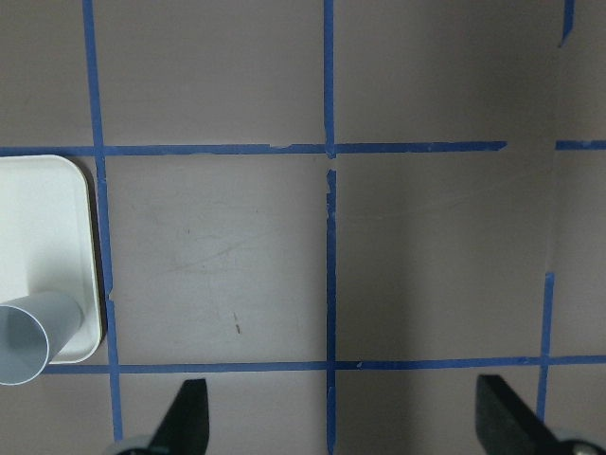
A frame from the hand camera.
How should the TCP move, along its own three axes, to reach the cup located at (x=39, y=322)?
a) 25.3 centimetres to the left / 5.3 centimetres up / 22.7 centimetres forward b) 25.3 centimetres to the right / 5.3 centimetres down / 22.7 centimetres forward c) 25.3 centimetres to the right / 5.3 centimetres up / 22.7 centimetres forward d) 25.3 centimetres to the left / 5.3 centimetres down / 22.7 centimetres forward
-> d
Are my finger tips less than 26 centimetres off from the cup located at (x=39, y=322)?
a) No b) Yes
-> a
